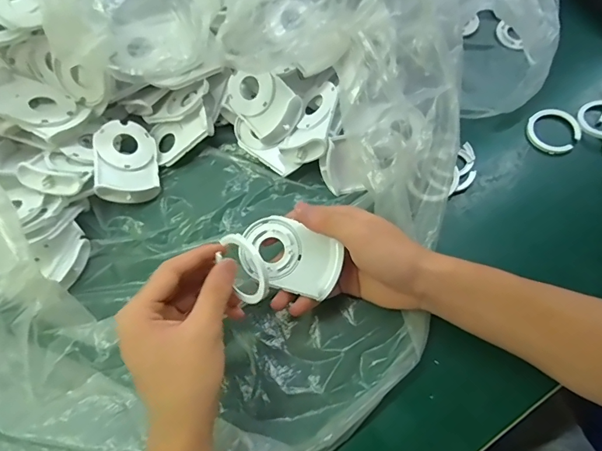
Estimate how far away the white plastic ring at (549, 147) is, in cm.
42.0
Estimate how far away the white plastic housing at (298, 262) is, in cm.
33.7
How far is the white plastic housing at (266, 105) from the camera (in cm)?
41.4
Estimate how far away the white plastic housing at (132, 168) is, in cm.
41.7
